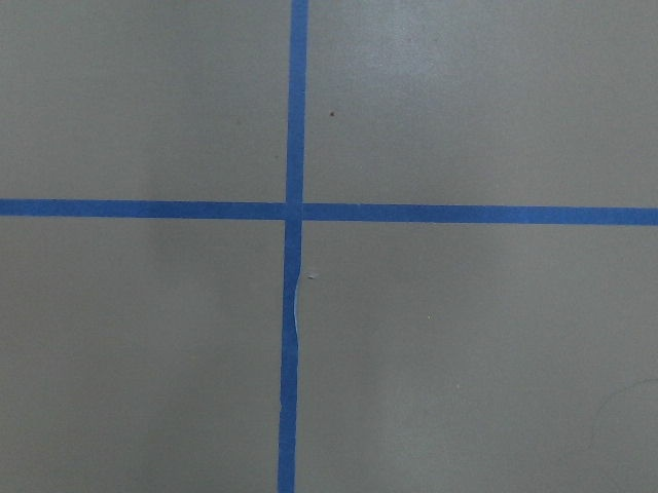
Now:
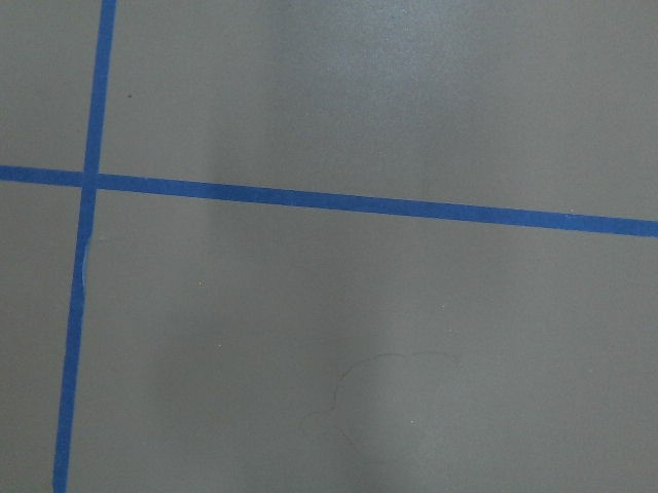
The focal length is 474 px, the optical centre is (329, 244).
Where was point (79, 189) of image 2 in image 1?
[283, 222]
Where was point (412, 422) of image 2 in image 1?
out of view
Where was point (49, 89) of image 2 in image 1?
[239, 114]
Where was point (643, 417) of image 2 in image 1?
out of view
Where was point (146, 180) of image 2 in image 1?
[357, 206]
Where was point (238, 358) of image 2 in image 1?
[477, 397]
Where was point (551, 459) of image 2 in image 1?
out of view
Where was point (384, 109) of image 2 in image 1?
[615, 109]
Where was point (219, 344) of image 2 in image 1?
[455, 383]
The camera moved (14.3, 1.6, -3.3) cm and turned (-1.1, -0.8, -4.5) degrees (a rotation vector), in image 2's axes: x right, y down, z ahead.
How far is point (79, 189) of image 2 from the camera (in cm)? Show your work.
In image 1: (283, 222)
Lens distortion: small
With the camera's turn undone = (283, 222) rotated by (1.1, 0.8, 4.5) degrees = (292, 210)
Parallax in x = 292 − 79 = 213 px
Pixels from centre = 292 − 329 = -37 px
Depth = (focal length × move right − pixels from centre × move ahead) / parallax = (474 × 14.3 − (-37) × (-3.3)) / 213 = (6778.2 − 122.1) / 213 = 6656.1 / 213 = 31.2 cm
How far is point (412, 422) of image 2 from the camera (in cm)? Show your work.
In image 1: out of view, so can't triangulate
Depth by eye ≈ 30.6 cm
